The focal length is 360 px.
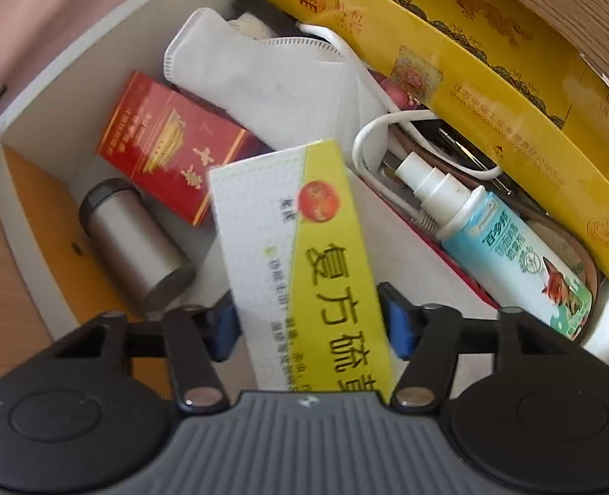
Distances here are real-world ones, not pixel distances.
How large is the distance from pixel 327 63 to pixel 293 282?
0.481ft

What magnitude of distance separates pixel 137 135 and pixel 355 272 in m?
0.171

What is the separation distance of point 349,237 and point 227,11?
0.209m

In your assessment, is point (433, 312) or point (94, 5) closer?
point (433, 312)

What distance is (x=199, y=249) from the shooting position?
0.223 metres

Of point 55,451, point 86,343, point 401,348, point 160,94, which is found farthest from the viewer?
point 160,94

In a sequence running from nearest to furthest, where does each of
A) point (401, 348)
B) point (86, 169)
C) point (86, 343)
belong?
point (86, 343) < point (401, 348) < point (86, 169)

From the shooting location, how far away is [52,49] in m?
0.209

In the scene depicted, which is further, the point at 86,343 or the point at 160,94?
the point at 160,94

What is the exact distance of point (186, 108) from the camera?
0.656ft

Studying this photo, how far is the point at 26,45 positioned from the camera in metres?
0.190

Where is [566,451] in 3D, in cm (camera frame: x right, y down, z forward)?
(3.9, 3.3, 3.8)

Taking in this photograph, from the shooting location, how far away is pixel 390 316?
11.3cm

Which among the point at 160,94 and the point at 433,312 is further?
the point at 160,94

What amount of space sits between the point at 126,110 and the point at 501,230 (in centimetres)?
24.9

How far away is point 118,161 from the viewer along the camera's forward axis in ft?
0.690

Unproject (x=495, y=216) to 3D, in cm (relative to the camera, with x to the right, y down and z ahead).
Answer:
(11.4, -1.6, 19.5)

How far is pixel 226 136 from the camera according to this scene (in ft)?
0.649

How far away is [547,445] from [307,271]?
8.8 centimetres

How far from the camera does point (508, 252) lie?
19.4 cm

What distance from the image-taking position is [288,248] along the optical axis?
4.67 inches

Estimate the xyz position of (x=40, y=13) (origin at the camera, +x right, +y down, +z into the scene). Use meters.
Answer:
(-0.211, -0.173, 0.181)

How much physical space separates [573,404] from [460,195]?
168 mm
